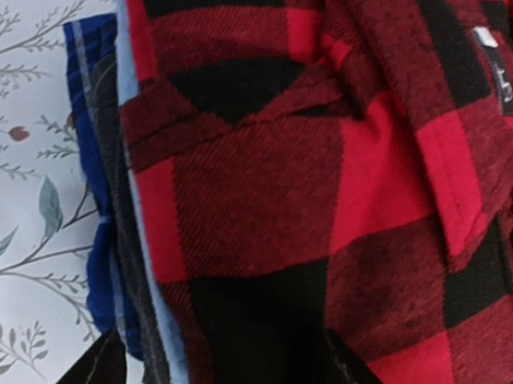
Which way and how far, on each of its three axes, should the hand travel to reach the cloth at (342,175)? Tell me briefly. 2.9 cm to the right, 4.8 cm up and 1.2 cm forward to reach the cloth at (342,175).
